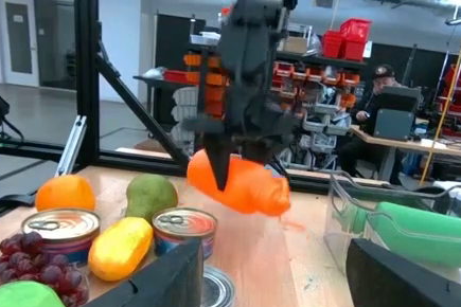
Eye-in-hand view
(1) How much more forward travel do the fingers need to be level with the can @ (180, 223), in inches?
Solution: approximately 12.0 inches
(2) left or right of the gripper, the can @ (180, 223)?
Solution: left
